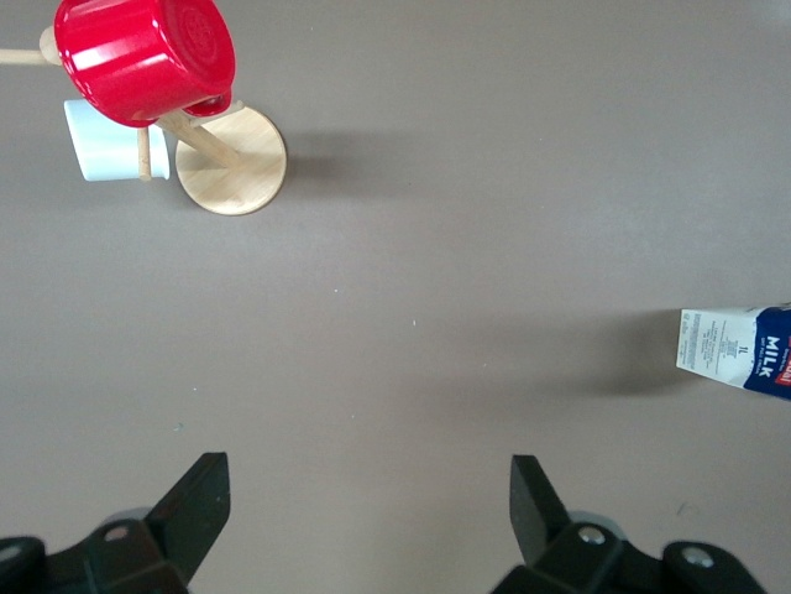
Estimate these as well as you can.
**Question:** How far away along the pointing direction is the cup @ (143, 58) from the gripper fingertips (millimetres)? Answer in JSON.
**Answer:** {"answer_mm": 110}

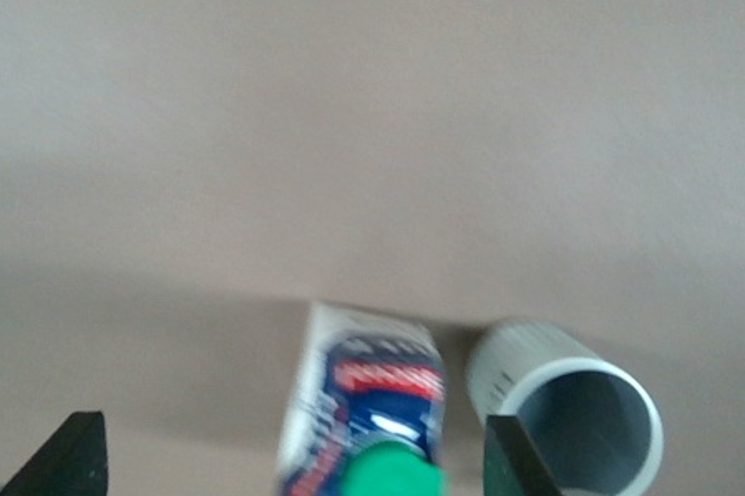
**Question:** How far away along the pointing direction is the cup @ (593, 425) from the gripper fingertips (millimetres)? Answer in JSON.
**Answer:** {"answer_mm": 210}

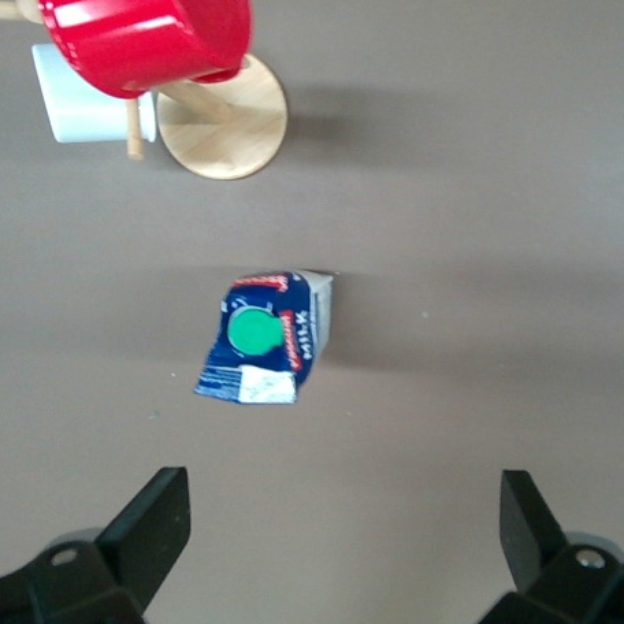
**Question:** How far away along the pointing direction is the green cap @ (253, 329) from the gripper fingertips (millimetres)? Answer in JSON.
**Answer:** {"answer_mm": 197}

